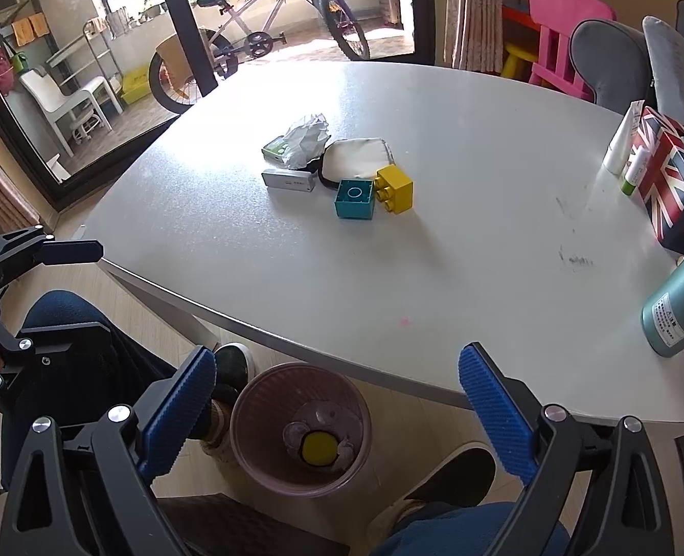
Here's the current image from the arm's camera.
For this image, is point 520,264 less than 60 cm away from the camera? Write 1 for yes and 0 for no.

1

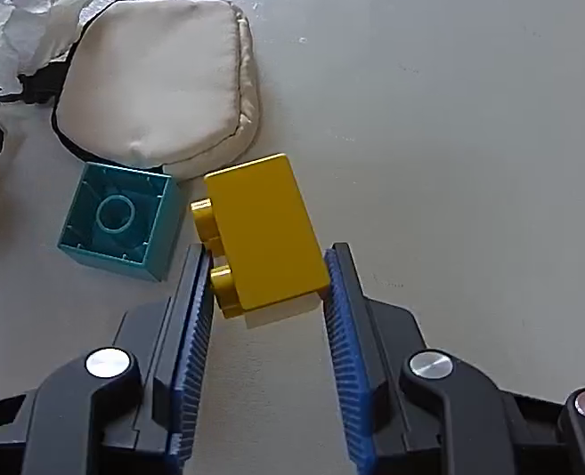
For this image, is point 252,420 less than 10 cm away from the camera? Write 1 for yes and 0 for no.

0

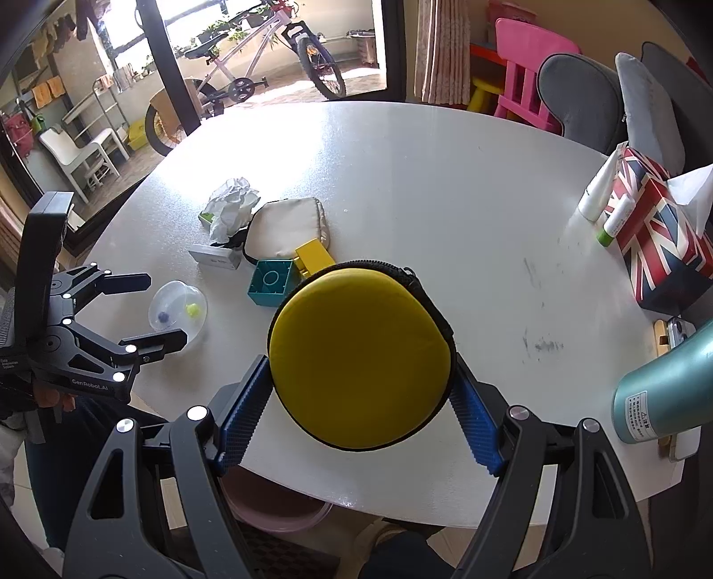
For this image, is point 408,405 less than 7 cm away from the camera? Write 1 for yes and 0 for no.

0

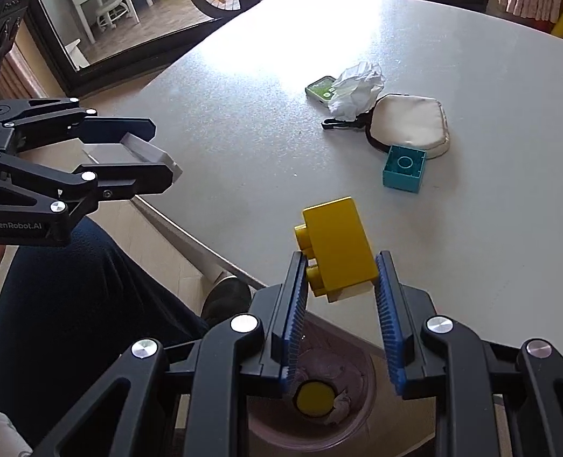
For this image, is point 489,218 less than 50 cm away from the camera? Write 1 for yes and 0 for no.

1

